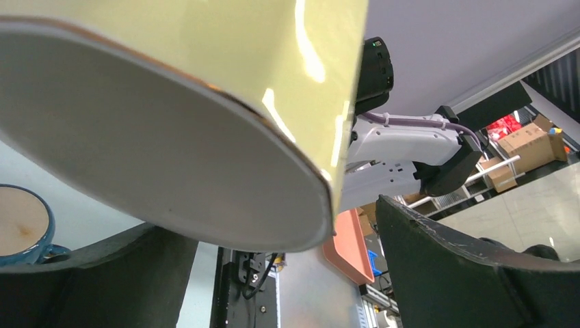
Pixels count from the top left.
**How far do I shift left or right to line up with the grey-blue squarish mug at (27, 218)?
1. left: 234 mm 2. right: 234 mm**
1

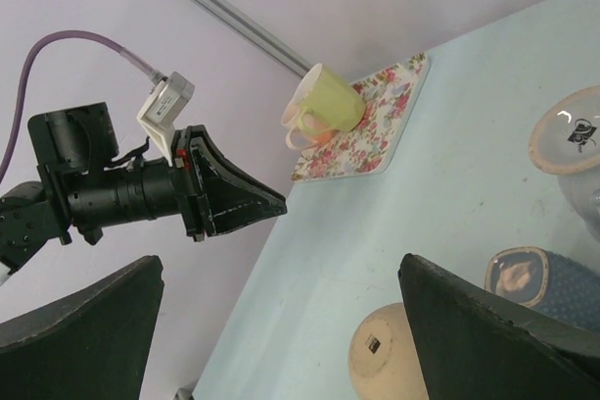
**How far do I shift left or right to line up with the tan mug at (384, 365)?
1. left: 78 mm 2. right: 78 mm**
2

